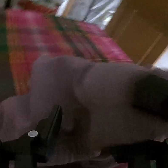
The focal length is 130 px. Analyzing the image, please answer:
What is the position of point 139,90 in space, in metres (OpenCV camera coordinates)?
(0.030, 0.004, 0.067)

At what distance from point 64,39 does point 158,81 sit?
33.7 cm

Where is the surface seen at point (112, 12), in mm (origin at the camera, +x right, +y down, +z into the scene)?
(431, -1065, 1756)

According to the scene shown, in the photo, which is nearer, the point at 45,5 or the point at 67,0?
the point at 45,5

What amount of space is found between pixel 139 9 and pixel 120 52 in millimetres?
1253

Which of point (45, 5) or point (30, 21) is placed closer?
point (30, 21)

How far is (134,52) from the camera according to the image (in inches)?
55.95

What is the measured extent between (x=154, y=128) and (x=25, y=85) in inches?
8.01

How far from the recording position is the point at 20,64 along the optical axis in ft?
0.771

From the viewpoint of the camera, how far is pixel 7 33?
0.894ft

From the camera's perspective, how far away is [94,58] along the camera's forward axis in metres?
0.364

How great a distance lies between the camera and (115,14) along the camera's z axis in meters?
1.694

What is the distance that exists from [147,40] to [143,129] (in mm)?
1429

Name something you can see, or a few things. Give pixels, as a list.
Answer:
- garment (84,89)

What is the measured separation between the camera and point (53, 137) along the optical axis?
0.084 metres

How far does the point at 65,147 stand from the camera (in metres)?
0.113

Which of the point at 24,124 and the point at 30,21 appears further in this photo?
the point at 30,21

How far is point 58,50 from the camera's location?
318 mm
